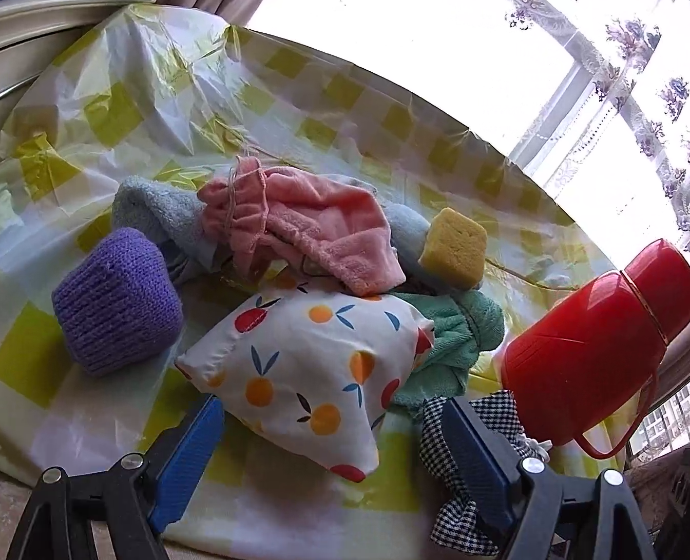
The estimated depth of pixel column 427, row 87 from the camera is 22.6 inches.
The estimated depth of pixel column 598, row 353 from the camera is 7.9 inches.
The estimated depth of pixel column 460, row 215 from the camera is 10.6 inches.
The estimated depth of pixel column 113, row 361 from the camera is 4.7 inches.
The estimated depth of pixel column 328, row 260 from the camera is 7.2 inches.
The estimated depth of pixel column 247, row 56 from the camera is 16.4 inches.
